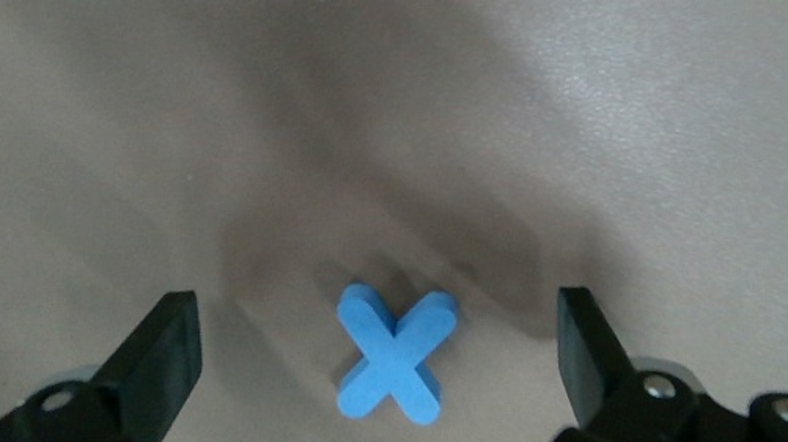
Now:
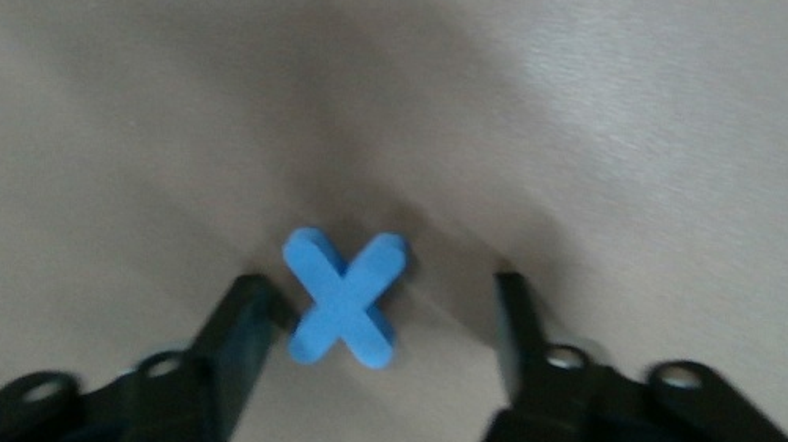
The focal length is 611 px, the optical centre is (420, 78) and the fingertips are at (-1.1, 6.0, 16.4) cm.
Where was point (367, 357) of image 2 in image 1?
[414, 414]
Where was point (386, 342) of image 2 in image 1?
[433, 399]
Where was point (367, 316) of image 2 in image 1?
[416, 374]
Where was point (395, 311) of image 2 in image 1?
[443, 368]
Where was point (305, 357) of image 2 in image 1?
[354, 411]
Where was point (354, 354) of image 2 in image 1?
[402, 410]
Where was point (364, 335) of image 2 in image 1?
[412, 392]
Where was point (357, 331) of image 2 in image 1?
[407, 388]
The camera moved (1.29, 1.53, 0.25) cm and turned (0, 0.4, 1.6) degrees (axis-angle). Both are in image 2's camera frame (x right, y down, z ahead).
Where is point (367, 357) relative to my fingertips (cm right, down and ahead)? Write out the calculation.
Match in image 1: (414, 414)
Lens distortion: small
With the camera's turn undone = (414, 414) rotated by (0, -0.4, -1.6) degrees = (419, 414)
Disparity in y = 414 − 357 = 57 px
Pixels from centre = 414 − 78 = 336 px
Depth = (focal length × move down − pixels from centre × move ahead) / disparity = (611 × 1.53 − 336 × 0.25) / 57 = (934.83 − 84) / 57 = 850.83 / 57 = 14.9 cm
Right of the camera = (x − centre x) × depth / focal length = (367 − 420) × 14.9 / 611 = -1.3 cm
Down from the camera = (y − centre y) × depth / focal length = (357 − 78) × 14.9 / 611 = 6.8 cm
Offset = (right, down, depth) − fingertips = (-1.3, 6.8, 14.9) − (-1.1, 6.0, 16.4) = (-0.2, 0.8, -1.5) cm
Would closing now pinch that exact spot? yes
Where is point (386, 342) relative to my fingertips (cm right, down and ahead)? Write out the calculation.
Match in image 1: (433, 399)
Lens distortion: small
With the camera's turn undone = (433, 399) rotated by (0, -0.4, -1.6) degrees = (438, 399)
Disparity in y = 399 − 342 = 57 px
Pixels from centre = 399 − 78 = 321 px
Depth = (focal length × move down − pixels from centre × move ahead) / disparity = (611 × 1.53 − 321 × 0.25) / 57 = (934.83 − 80.25) / 57 = 854.58 / 57 = 15.0 cm
Right of the camera = (x − centre x) × depth / focal length = (386 − 420) × 15.0 / 611 = -0.8 cm
Down from the camera = (y − centre y) × depth / focal length = (342 − 78) × 15.0 / 611 = 6.5 cm
Offset = (right, down, depth) − fingertips = (-0.8, 6.5, 15.0) − (-1.1, 6.0, 16.4) = (0.3, 0.5, -1.4) cm
Would closing now pinch that exact spot? yes
